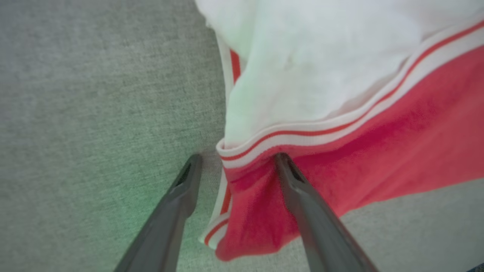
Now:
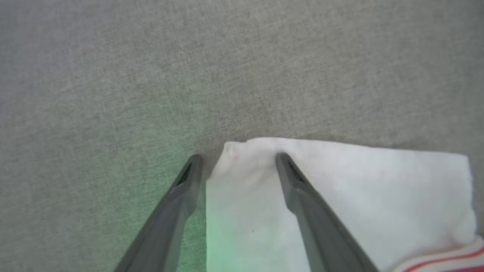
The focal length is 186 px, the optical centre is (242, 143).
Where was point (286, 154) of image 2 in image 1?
moved
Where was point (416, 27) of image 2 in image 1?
out of view
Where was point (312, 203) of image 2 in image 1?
on the gripper
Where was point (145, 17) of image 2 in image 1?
out of view
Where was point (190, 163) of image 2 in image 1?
on the gripper
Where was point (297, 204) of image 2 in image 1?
on the gripper
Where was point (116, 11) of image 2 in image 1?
out of view
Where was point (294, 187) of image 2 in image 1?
on the gripper
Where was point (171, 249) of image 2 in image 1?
on the gripper
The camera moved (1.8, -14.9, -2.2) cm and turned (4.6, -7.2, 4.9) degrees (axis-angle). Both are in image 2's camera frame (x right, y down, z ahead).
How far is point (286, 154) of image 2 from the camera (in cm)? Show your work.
In image 1: it moved, so can't triangulate
Estimated depth ≈ 10.0 cm
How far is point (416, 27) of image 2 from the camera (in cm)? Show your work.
In image 1: out of view, so can't triangulate
Estimated depth ≈ 10.3 cm
